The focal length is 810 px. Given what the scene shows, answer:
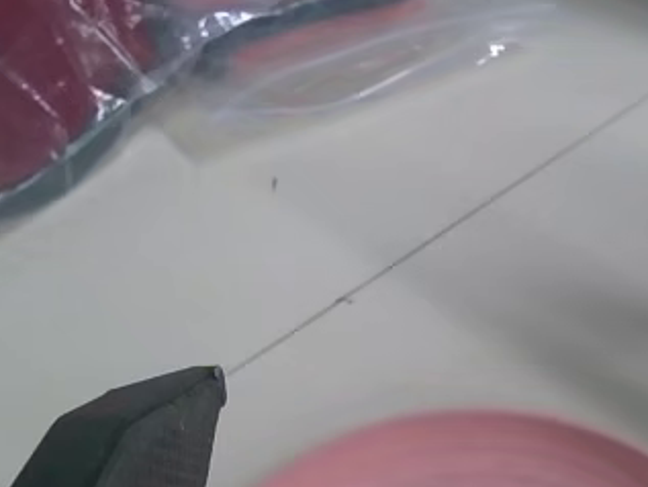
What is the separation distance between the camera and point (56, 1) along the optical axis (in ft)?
1.589

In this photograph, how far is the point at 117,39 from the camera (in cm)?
49.7

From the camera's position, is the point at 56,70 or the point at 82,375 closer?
the point at 82,375

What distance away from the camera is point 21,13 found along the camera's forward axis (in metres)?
0.476

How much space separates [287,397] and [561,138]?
257 mm

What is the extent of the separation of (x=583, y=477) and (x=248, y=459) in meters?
0.124

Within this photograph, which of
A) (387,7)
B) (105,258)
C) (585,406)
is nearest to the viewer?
(585,406)

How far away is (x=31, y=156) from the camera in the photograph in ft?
1.507

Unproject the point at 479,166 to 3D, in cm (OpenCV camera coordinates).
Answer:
(8.9, -4.4, 46.4)

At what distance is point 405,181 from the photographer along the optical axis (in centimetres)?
45.6

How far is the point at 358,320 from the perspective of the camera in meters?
0.364

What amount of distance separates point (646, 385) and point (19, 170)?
1.105 feet

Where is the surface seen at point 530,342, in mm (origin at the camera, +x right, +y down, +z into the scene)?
(90, 43, 345)

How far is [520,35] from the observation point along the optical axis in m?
0.596

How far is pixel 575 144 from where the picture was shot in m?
0.478

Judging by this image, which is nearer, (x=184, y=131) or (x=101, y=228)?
(x=101, y=228)

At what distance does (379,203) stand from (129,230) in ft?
0.425

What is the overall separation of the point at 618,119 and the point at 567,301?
185 millimetres

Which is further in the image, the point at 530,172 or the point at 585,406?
the point at 530,172

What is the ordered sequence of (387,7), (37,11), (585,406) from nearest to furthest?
(585,406), (37,11), (387,7)

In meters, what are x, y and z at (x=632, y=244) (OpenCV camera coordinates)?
(0.157, 0.000, 0.398)

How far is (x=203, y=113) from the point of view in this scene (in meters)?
0.503

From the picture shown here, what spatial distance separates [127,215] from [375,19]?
22.8 centimetres
